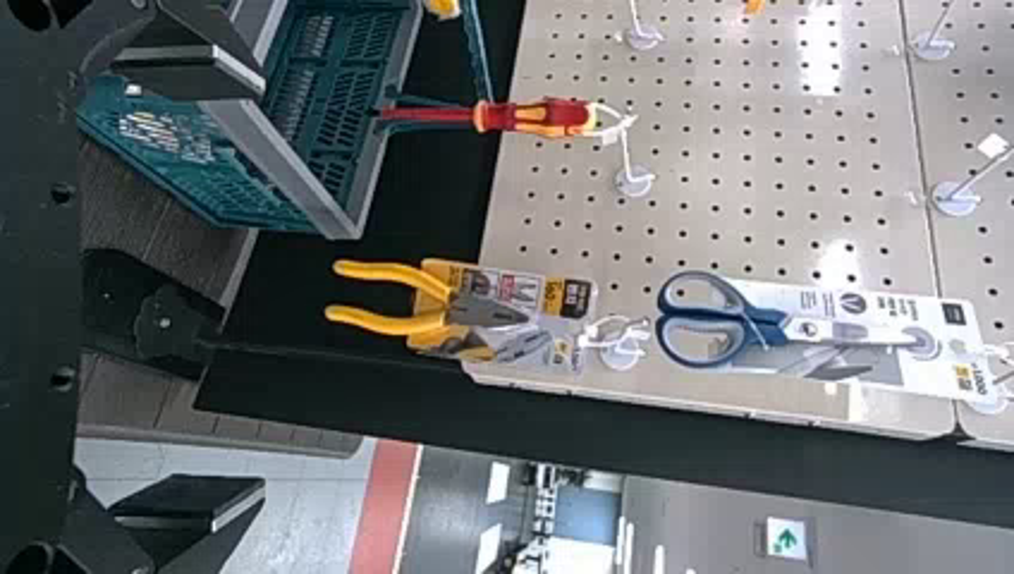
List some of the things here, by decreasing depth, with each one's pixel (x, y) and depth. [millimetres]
teal plastic basket: [328, 63], 570 mm
white pegboard hook: [642, 37], 558 mm
white pegboard hook: [931, 46], 518 mm
white pegboard hook: [632, 180], 494 mm
white pegboard hook: [957, 199], 458 mm
yellow pliers: [457, 309], 388 mm
blue scissors: [740, 324], 354 mm

